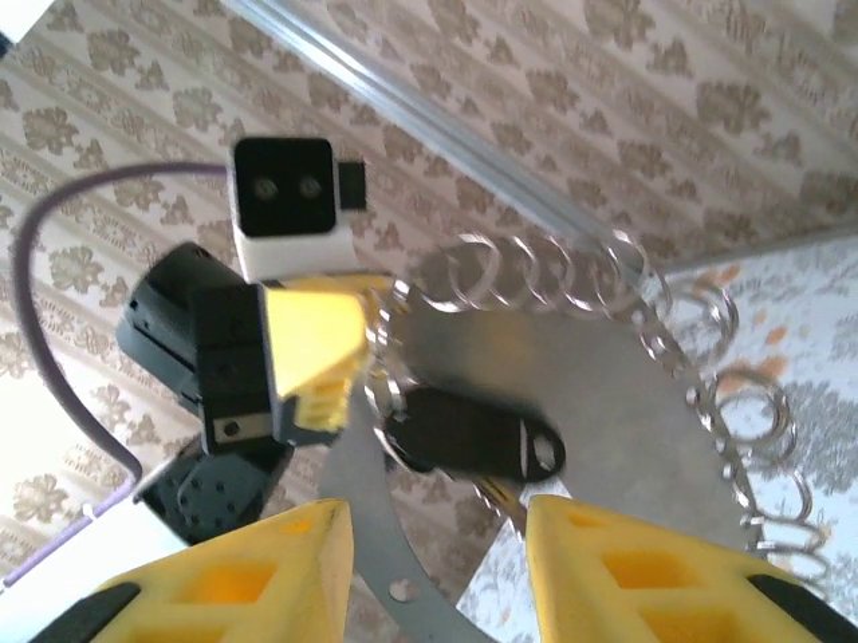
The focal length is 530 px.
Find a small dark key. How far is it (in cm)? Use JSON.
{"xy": [463, 436], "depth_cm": 13.5}
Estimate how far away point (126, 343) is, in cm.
28.5
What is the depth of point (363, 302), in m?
0.145
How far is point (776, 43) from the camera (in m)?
0.400
